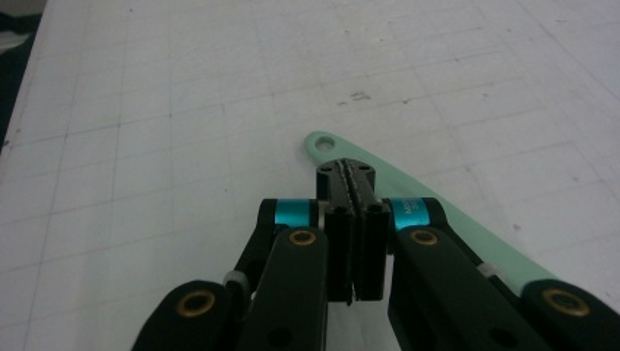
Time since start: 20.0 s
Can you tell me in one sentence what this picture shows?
My black gripper with its jaws closed is in front of a long, pale green handle with a hole at its end.
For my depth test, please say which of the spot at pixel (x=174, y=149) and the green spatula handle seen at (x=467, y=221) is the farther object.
the spot at pixel (x=174, y=149)
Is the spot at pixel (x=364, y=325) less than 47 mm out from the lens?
no
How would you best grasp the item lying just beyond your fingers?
Open the jaws, line them up across its narrow width, and close gently.
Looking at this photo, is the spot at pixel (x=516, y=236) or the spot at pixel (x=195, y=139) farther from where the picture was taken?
the spot at pixel (x=195, y=139)
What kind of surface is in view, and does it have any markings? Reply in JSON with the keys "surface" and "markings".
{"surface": "flat, whitish surface", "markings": "faint grid lines and a few dark smudges"}
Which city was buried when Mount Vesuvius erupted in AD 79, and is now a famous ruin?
Pompeii was buried by the eruption, as was nearby Herculaneum.
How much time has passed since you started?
20.0 seconds
